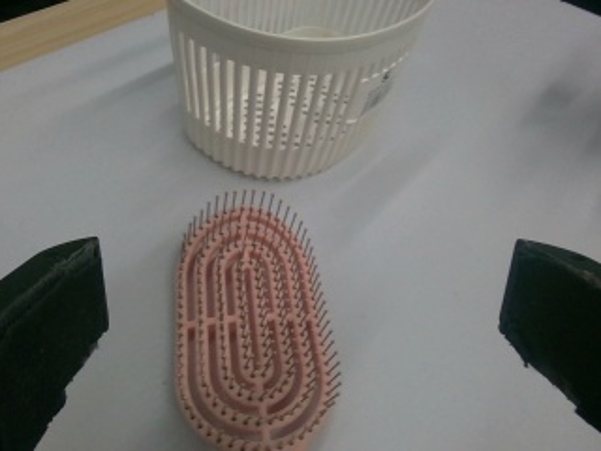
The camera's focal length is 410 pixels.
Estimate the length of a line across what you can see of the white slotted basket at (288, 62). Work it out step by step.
Actual size ≈ 12.1 cm
Opposite edges: (179, 89), (389, 89)
Size in pixels = 389 - 179 = 210 px
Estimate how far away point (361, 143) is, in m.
0.289
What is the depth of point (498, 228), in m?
0.267
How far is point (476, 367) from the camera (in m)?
0.211
